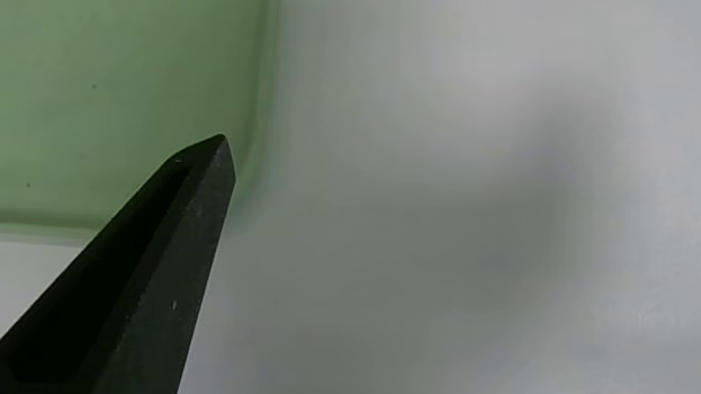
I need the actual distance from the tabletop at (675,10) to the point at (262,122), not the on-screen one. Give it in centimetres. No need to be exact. Looks like 14 centimetres.
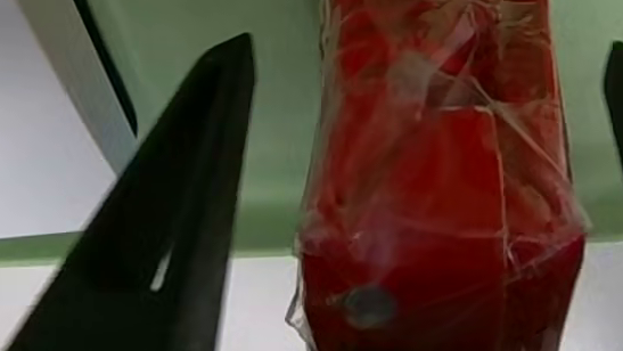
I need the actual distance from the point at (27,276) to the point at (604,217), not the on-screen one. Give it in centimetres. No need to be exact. Looks like 16 centimetres.
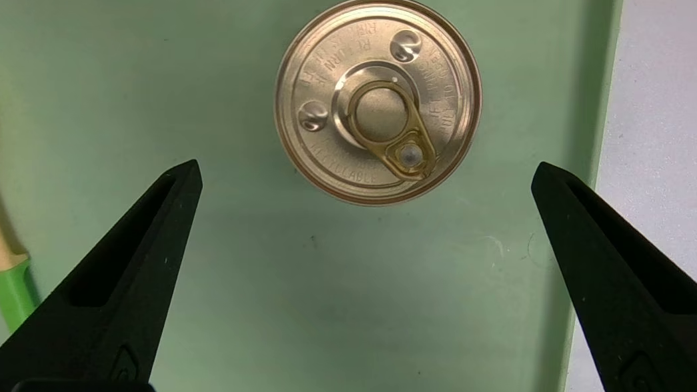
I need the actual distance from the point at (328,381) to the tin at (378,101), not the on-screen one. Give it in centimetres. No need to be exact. Looks like 14 centimetres.
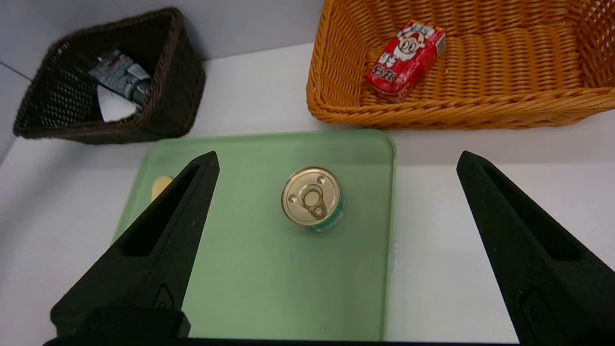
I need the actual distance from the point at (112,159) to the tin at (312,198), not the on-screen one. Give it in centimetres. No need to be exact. Looks like 41 centimetres.
